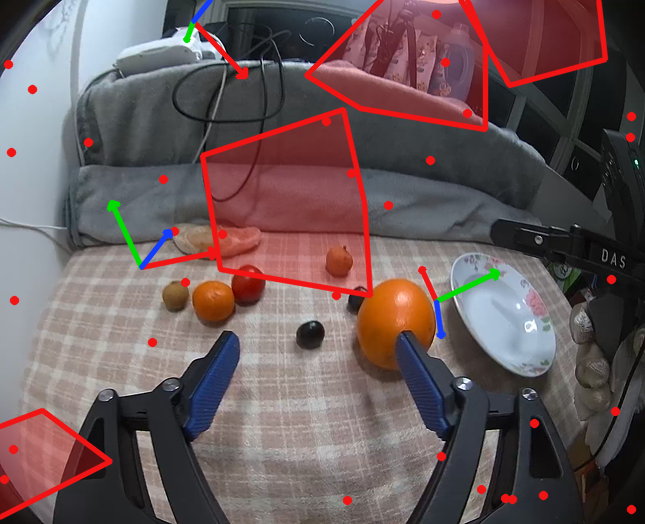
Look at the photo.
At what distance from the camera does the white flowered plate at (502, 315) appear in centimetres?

around 24.6 cm

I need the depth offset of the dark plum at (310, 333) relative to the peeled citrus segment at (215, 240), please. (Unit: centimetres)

around -4.9 cm

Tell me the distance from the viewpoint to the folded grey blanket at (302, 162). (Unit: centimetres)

around 29.9 cm

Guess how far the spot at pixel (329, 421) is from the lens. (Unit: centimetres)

around 15.5 cm

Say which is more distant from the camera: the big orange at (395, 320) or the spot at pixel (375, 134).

the spot at pixel (375, 134)

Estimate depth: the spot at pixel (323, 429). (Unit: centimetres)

around 14.9 cm

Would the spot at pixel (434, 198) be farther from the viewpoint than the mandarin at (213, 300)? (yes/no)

yes

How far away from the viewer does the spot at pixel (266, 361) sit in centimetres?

around 18.3 cm

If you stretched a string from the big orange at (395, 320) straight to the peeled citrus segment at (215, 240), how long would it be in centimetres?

around 18.7 cm

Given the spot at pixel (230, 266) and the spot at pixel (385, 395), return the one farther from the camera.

the spot at pixel (230, 266)

